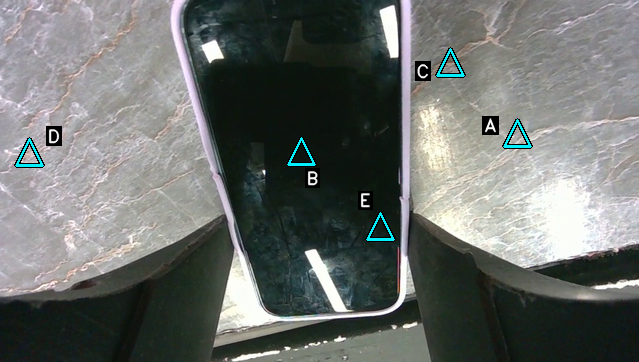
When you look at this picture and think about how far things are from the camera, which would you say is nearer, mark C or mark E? Mark C
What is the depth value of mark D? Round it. 14 centimeters
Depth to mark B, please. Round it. 12 centimeters
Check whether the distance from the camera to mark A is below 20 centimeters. Yes
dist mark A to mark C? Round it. 4 centimeters
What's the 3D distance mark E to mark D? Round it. 15 centimeters
